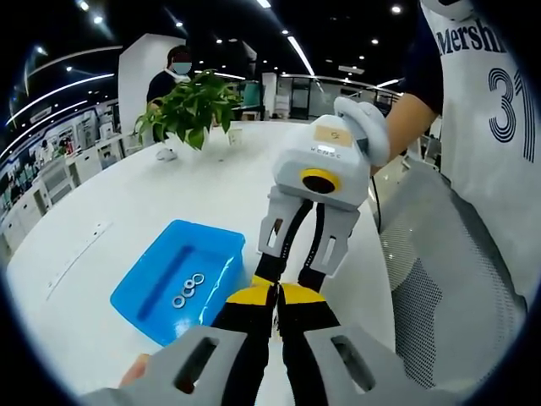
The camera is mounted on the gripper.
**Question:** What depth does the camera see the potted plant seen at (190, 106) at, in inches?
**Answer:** Roughly 17.2 inches.

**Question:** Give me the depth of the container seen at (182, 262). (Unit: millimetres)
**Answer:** Looks like 239 millimetres.

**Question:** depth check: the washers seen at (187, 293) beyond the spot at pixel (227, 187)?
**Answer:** no

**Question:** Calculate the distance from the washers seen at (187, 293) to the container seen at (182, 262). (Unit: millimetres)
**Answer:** Somewhere around 58 millimetres.

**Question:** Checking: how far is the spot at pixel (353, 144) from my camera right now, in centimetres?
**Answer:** Approximately 10.4 centimetres.

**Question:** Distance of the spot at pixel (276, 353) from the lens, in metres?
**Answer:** Its depth is about 0.141 metres.

